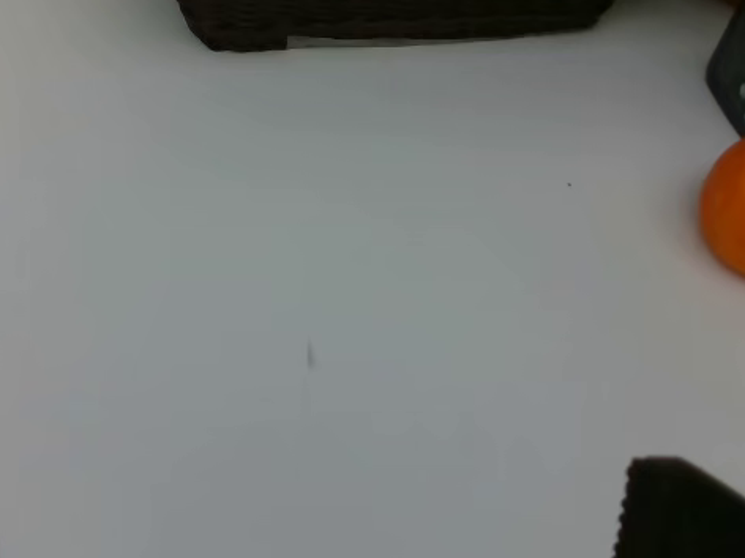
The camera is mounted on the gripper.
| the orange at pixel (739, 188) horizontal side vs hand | right |
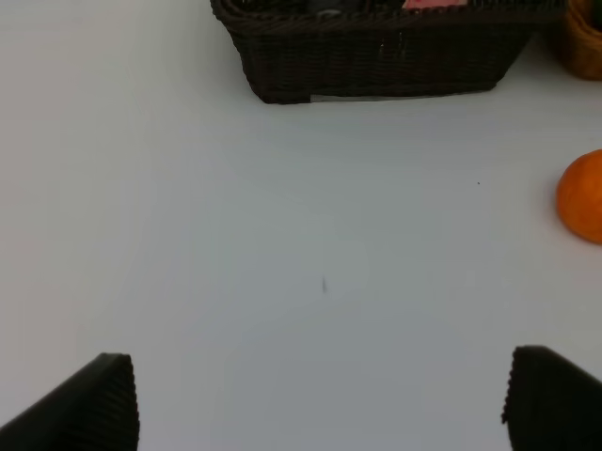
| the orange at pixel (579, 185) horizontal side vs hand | right |
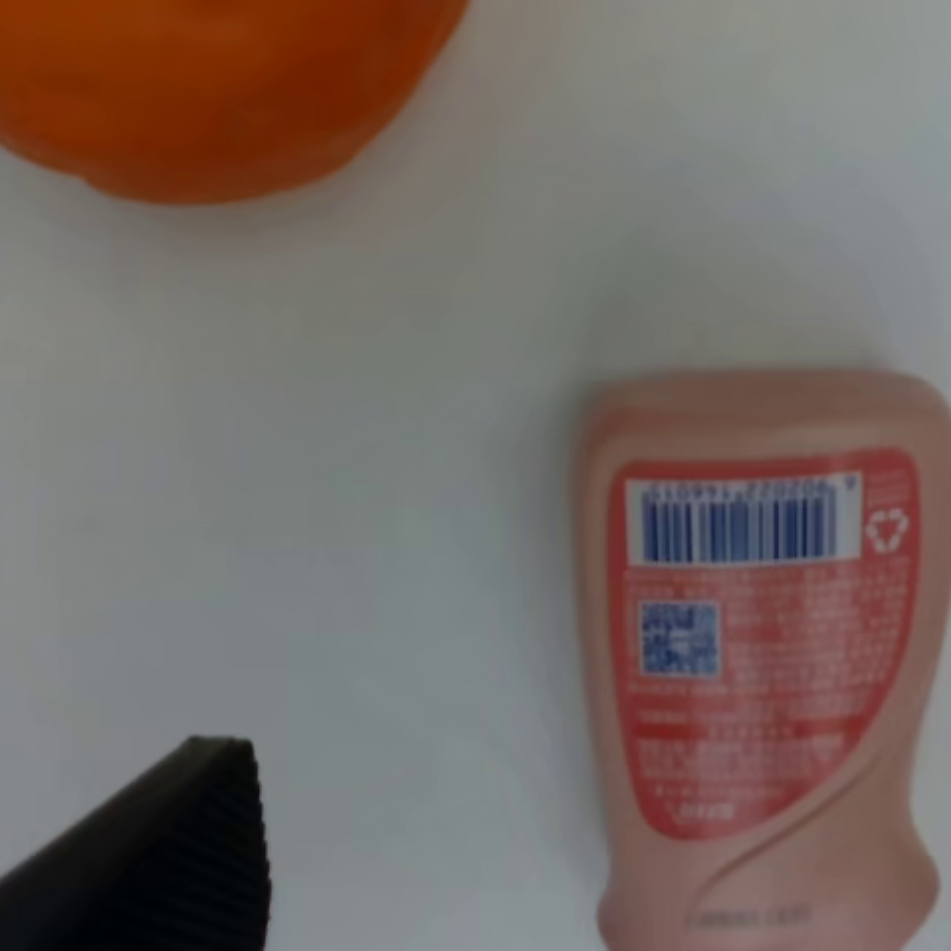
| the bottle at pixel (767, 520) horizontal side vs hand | right |
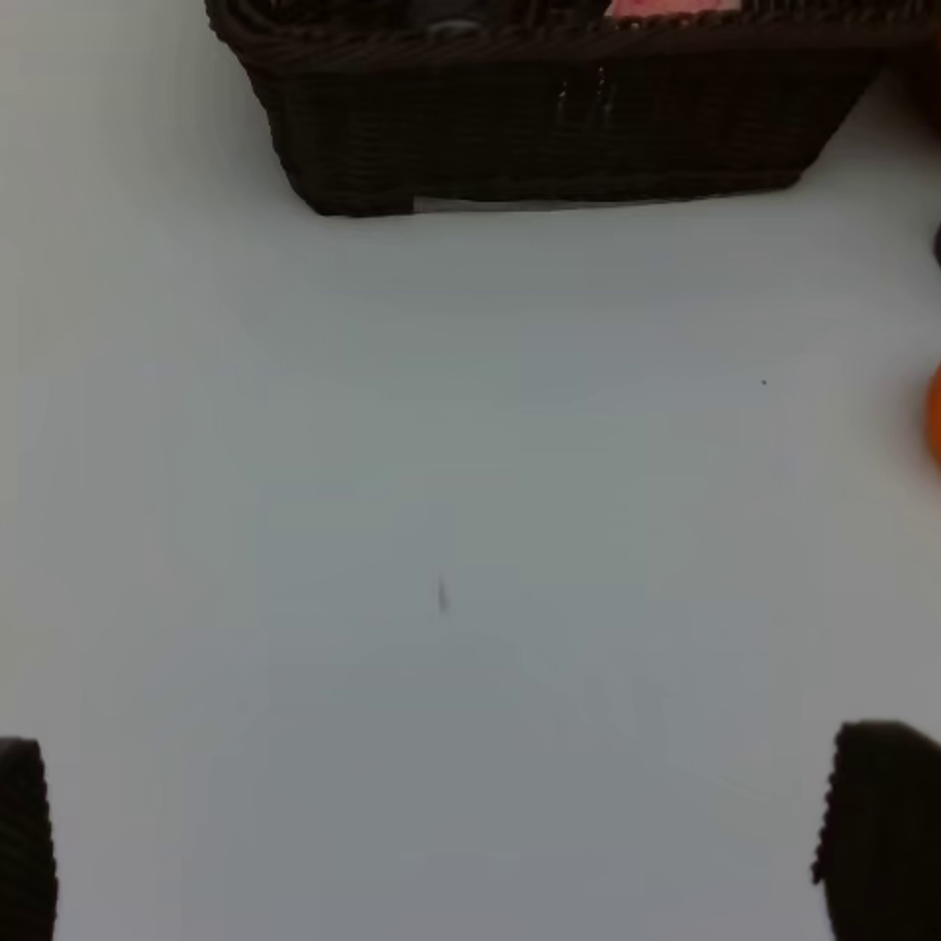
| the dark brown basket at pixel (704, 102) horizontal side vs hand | right |
